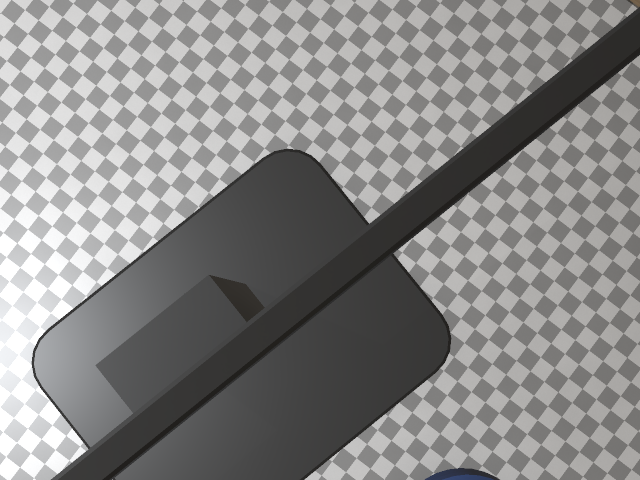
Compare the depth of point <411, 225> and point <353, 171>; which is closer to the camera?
point <411, 225>

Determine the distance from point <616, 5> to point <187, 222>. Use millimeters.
302

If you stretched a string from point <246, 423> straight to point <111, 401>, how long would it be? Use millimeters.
83

